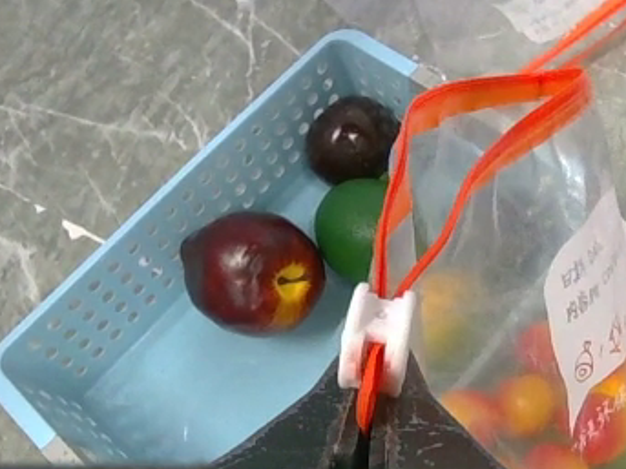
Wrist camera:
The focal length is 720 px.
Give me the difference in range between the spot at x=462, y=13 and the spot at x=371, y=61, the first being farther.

0.099 m.

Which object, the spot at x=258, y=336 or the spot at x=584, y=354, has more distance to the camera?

The spot at x=258, y=336.

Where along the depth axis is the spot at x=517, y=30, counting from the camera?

0.530 m.

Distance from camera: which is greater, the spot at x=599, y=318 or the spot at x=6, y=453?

The spot at x=6, y=453.

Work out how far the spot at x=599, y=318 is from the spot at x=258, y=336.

0.252 m.

